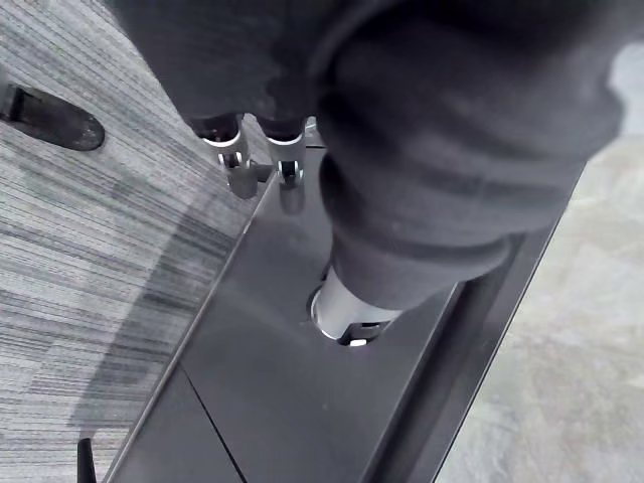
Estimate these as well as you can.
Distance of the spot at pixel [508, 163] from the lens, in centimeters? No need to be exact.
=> 5 centimeters
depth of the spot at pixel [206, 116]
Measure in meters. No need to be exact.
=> 0.09 meters
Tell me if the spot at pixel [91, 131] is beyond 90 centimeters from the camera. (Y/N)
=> N
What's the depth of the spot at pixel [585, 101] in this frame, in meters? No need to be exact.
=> 0.04 meters
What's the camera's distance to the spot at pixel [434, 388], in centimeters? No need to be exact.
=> 21 centimeters
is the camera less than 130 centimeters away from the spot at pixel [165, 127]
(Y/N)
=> Y
